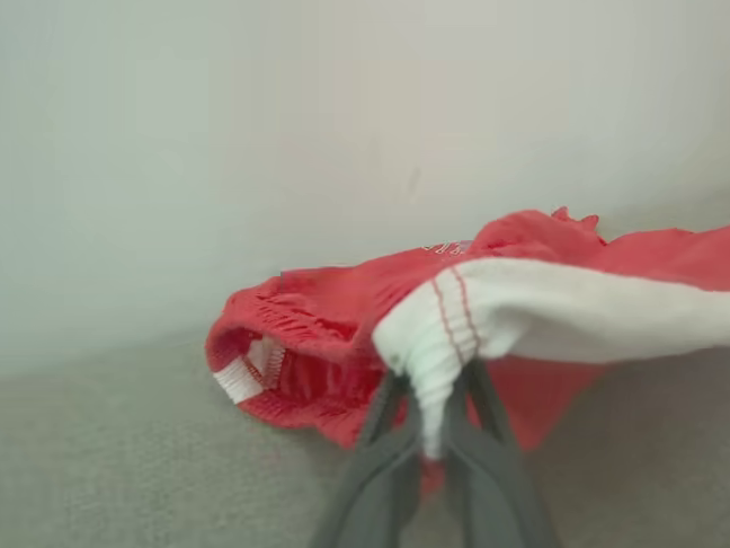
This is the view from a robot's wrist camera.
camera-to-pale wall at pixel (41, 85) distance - 0.379 m.
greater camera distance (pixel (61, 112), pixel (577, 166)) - Pixel (577, 166).
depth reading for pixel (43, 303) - 0.433 m.
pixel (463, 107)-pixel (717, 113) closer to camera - Pixel (463, 107).
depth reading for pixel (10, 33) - 0.362 m.
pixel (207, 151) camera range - 0.430 m.
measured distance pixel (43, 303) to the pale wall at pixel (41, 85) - 0.155 m.
